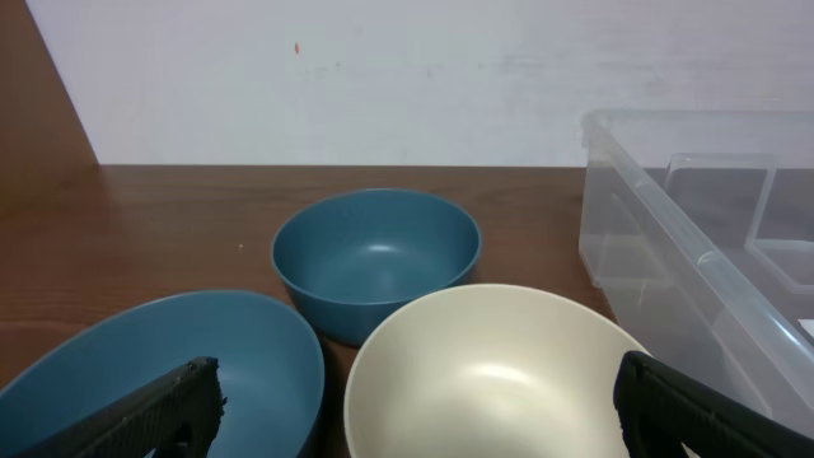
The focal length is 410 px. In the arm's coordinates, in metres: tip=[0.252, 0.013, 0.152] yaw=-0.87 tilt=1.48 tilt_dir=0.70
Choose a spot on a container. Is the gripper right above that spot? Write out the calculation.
Container: pixel (696, 230)
Going straight down, the gripper lands: below the image
Gap right in the image ≈ 0.141 m
Gap up in the image ≈ 0.106 m
Image right, in the arm's axes = (cos(yaw), sin(yaw)) = (cos(-0.87), sin(-0.87)) = (0.645, -0.764)
Image up, in the arm's axes = (-sin(yaw), cos(yaw)) = (0.764, 0.645)
Move = gap right × image right + gap up × image up = 0.141 × (0.645, -0.764) + 0.106 × (0.764, 0.645) = (0.172, -0.039) m
Goal = tip + move = (0.252, 0.013) + (0.172, -0.039) = (0.424, -0.026) m
Length of the move = √(0.172² + (-0.039)²) = 0.176 m
Lined up (within 0.02 m)? 0.176 ≥ 0.02, so no
